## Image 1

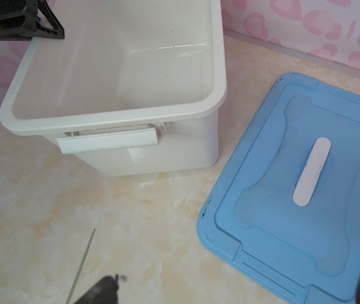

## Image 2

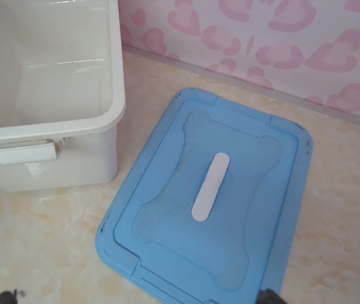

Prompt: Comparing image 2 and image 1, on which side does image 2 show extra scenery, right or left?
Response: right

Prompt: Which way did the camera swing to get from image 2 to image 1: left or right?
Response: left

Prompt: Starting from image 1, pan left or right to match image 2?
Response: right

